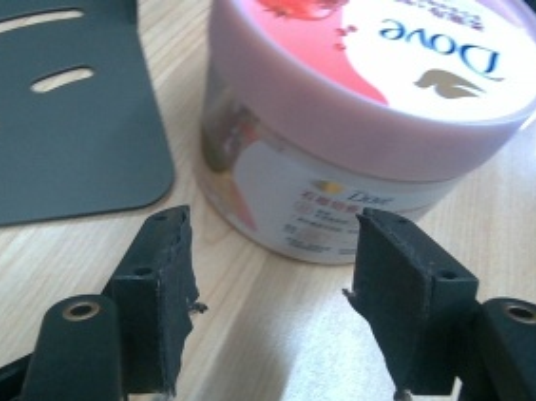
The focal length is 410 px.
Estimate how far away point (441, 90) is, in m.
0.098
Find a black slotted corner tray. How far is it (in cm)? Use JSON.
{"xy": [73, 160], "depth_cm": 14.8}
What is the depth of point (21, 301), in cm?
12.0
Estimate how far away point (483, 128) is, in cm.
9.6
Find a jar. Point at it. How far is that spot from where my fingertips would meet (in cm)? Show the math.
Where the fingertips would meet: at (272, 255), depth ≈ 11.4 cm
Jar: at (369, 95), depth ≈ 9.3 cm
Forward = object depth - fingertip depth = 9.3 - 11.4 = -2.1 cm
Right of the fingertips ≈ 2.0 cm
Down from the fingertips ≈ -3.7 cm
Straight-line distance = √(forward² + right² + down²) = √((-2.1)² + 2.0² + (-3.7)²) = 4.7 cm
